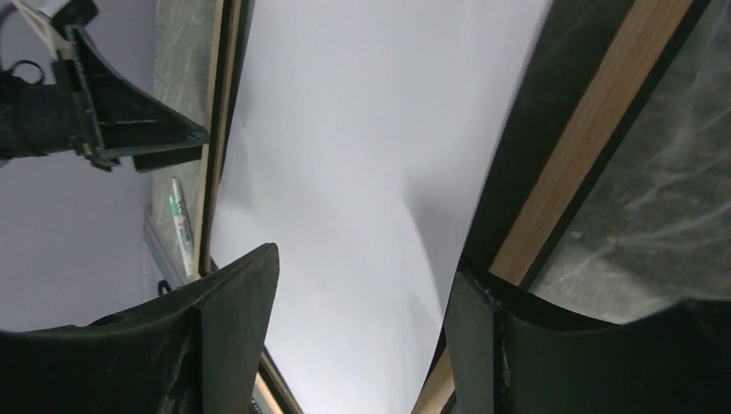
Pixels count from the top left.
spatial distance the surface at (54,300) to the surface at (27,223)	16.6 cm.
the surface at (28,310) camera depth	62.0 cm.
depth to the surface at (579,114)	13.3 cm.
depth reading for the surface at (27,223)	55.6 cm.
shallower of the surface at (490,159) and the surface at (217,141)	The surface at (490,159).
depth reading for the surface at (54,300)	64.2 cm.
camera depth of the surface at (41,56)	46.8 cm.
